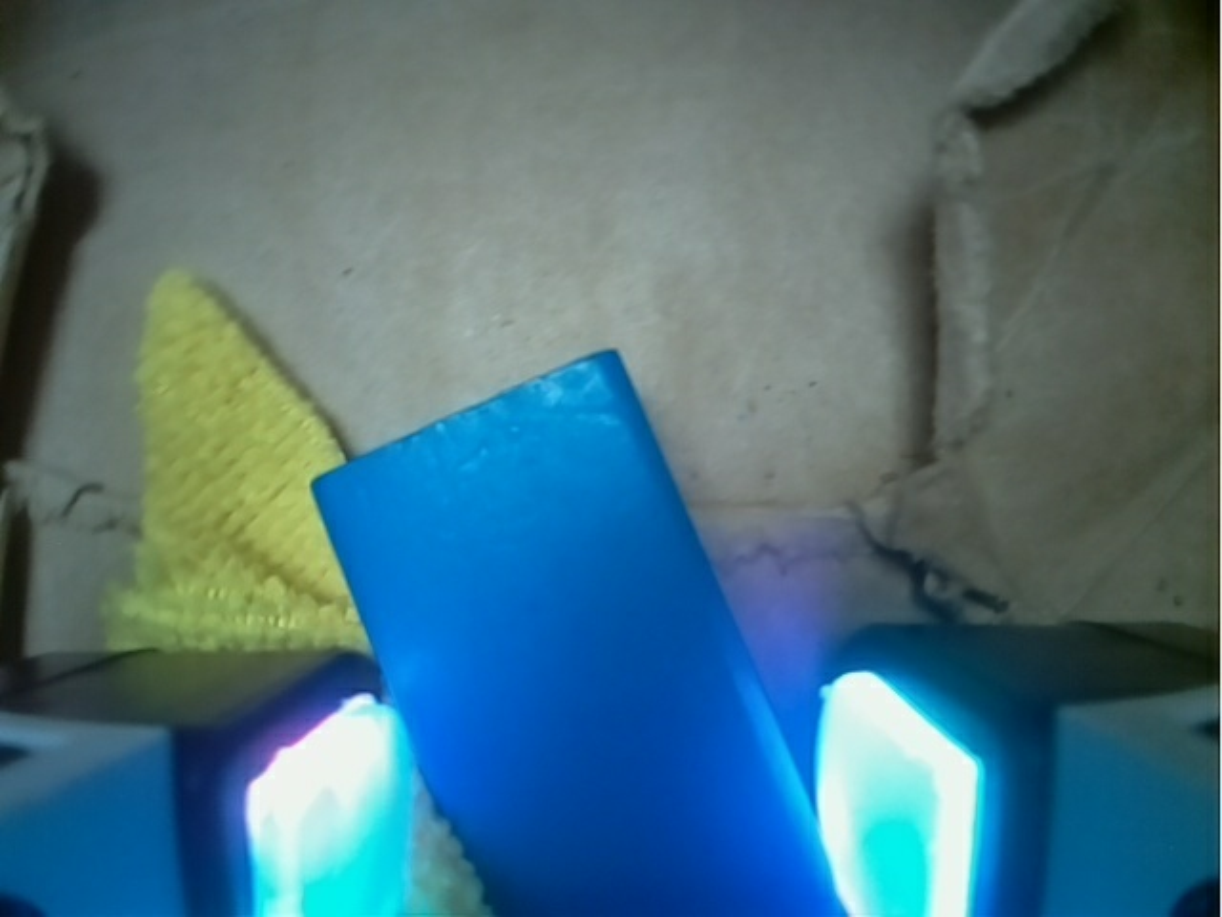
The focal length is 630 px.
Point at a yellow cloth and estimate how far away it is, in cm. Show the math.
Pixel: (235, 562)
Endpoints: (237, 649), (239, 328)
Apparent size = sqrt((239 - 237)^2 + (649 - 328)^2) = 321 px
Physical size ≈ 3.4 cm
Distance from the camera = focal length * physical size / apparent size = 630 * 3.4 / 321 = 6.7 cm
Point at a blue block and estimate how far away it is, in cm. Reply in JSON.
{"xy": [608, 768], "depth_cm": 6.0}
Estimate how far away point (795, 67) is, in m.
0.066
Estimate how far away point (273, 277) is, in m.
0.070
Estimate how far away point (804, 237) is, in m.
0.065
